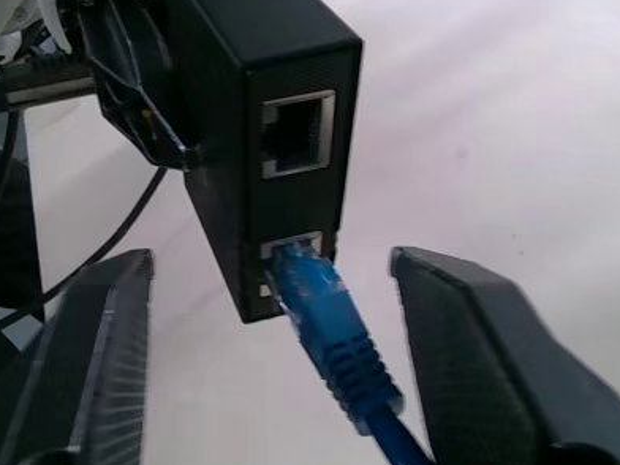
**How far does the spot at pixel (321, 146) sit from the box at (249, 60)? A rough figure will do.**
2 cm

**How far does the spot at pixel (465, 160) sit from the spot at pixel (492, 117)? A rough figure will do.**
3 cm

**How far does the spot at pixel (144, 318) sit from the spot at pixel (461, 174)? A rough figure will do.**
25 cm

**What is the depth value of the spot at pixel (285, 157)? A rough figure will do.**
The spot at pixel (285, 157) sits about 10 cm away.

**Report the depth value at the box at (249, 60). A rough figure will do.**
Close to 8 cm.

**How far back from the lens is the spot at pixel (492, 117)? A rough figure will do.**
Close to 34 cm.

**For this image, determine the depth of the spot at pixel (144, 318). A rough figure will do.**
Depth: 10 cm.

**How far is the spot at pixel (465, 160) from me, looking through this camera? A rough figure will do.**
33 cm, roughly.

